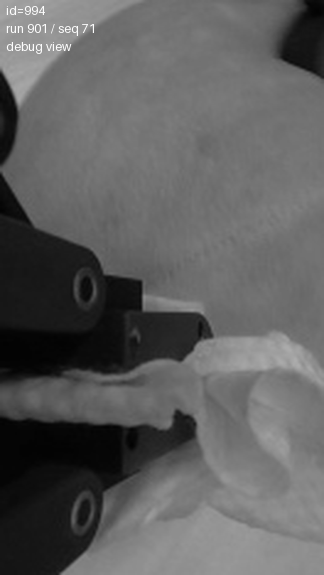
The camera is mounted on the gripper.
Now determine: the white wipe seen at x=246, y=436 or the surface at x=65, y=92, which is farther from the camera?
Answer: The surface at x=65, y=92
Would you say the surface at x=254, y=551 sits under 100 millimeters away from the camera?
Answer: No
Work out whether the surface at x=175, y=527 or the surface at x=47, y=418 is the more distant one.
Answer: The surface at x=175, y=527
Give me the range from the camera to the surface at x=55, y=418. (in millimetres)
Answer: 77 millimeters
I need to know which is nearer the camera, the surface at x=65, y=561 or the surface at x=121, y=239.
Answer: The surface at x=65, y=561
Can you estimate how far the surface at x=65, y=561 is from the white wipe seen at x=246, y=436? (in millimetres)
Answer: 39 millimeters
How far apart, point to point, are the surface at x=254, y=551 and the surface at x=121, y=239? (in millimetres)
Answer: 149 millimeters
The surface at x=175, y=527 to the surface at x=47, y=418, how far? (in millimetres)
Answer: 125 millimeters
